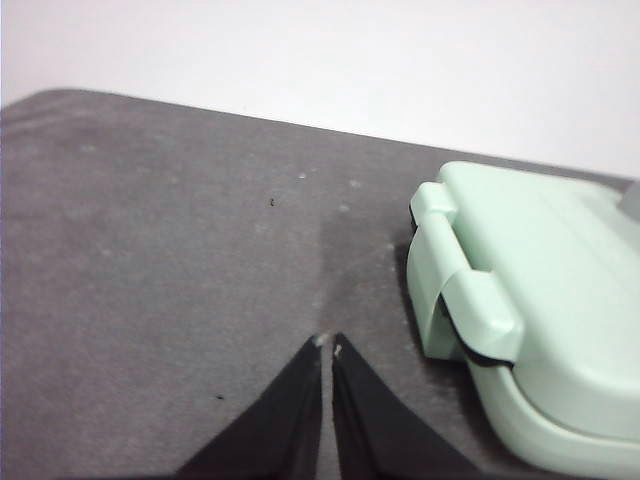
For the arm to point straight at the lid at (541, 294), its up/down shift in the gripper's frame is 3.8cm down.
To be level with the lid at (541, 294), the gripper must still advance 10.6cm.
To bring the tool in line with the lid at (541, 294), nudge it right.
